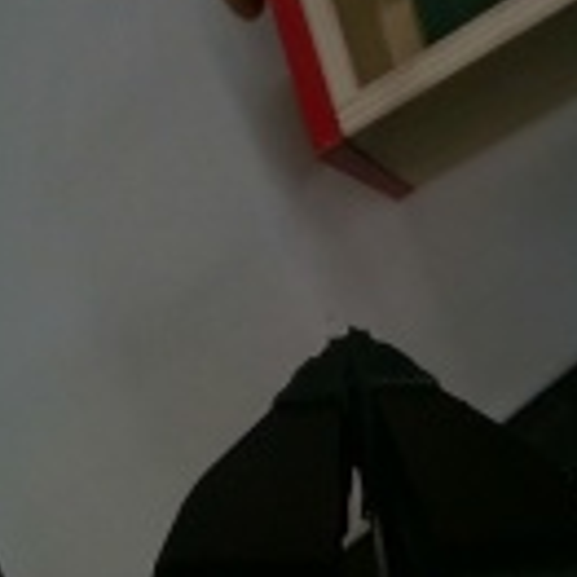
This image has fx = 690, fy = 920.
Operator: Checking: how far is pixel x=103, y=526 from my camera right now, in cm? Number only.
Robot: 24.0
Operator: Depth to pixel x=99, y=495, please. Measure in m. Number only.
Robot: 0.241
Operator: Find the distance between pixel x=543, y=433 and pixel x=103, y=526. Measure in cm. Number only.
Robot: 14.8
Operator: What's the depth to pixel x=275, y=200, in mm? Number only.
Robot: 224
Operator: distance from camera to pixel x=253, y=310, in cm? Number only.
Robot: 22.6
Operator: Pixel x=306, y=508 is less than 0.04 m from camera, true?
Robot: no
